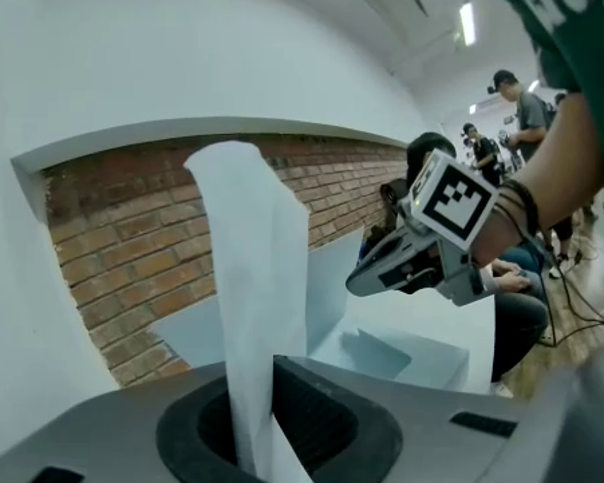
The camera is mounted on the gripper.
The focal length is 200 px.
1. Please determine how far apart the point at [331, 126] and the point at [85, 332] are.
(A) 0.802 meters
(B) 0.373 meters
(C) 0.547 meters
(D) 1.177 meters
(D) 1.177 meters
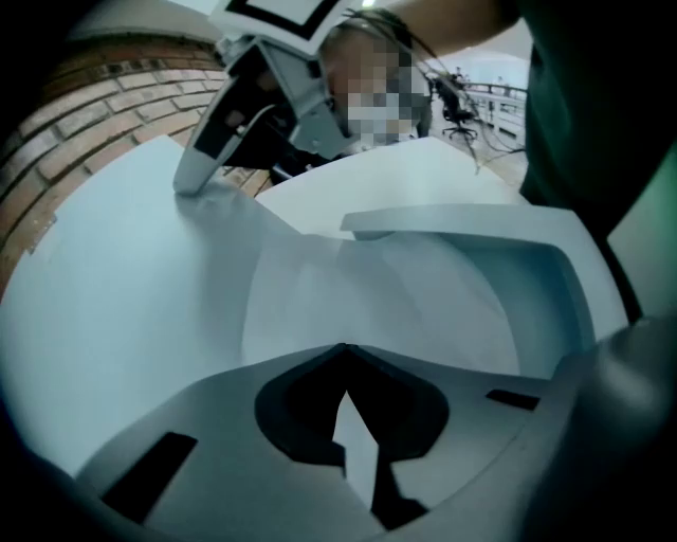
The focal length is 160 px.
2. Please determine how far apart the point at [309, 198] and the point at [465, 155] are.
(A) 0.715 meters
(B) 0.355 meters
(B) 0.355 meters
